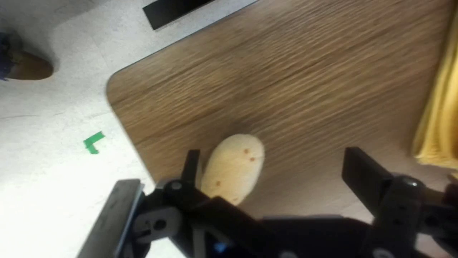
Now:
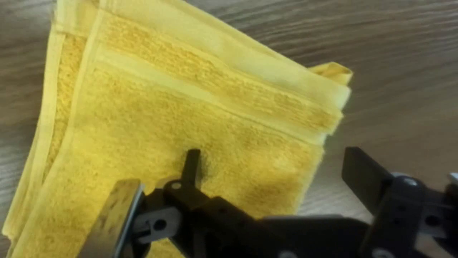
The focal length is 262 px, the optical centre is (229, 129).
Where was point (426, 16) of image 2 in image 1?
out of view
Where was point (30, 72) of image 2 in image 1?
[422, 48]
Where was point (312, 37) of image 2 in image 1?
out of view
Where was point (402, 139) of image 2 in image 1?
out of view
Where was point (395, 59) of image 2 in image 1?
out of view
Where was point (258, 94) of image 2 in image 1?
out of view
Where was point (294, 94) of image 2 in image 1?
out of view
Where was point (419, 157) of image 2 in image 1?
out of view
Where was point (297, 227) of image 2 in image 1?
on the gripper
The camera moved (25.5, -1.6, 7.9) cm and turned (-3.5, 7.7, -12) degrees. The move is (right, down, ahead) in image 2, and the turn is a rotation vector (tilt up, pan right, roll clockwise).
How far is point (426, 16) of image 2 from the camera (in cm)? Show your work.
Same point in image 1: out of view, so can't triangulate
Depth by eye: about 18.8 cm
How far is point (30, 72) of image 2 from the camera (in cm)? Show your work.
Same point in image 1: (422, 48)
Lens distortion: small
Without the rotation = (422, 48) rotated by (3.5, -7.7, 12) degrees = (388, 74)
Parallax in x = 388 - 30 = 358 px
Pixels from centre = 388 - 229 = 159 px
Depth = (focal length * move right - pixels from centre * move ahead) / parallax = (262 * 25.5 - 159 * 7.9) / 358 = (6681 - 1256.1) / 358 = 5424.9 / 358 = 15.2 cm
